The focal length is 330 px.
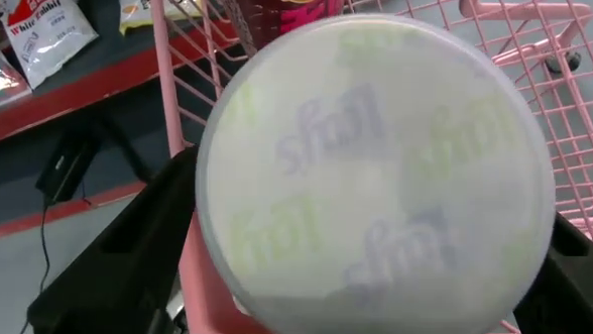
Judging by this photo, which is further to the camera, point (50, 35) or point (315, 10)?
point (50, 35)

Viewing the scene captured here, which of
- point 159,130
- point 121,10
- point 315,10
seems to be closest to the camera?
point 315,10

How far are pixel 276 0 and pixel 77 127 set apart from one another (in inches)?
40.53

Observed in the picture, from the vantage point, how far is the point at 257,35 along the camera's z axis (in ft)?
0.57

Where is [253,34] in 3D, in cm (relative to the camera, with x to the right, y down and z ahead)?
(-2.3, -6.9, 17.4)

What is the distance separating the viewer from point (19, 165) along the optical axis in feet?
3.33

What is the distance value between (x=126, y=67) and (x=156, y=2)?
329 mm

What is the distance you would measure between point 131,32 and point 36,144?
0.75 metres

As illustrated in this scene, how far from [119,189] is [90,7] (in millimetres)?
550

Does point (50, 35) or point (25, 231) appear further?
point (25, 231)

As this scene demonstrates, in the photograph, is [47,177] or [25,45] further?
[47,177]

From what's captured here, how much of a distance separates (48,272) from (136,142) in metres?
0.57

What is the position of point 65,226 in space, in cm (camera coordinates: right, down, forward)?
(-71.4, 18.4, 103.6)

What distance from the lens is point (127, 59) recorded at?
482 mm

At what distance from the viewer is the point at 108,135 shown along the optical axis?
0.94m

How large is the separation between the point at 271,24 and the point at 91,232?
3.504 feet

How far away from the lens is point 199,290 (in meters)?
0.17

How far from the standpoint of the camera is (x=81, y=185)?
0.96 metres

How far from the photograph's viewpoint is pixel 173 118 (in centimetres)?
19.2

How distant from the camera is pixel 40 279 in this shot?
3.567 feet

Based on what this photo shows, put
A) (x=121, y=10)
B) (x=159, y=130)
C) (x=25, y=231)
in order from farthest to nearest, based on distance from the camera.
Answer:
(x=25, y=231)
(x=159, y=130)
(x=121, y=10)

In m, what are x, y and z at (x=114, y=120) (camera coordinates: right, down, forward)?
(-0.507, -0.128, 0.932)

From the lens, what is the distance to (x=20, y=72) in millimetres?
521
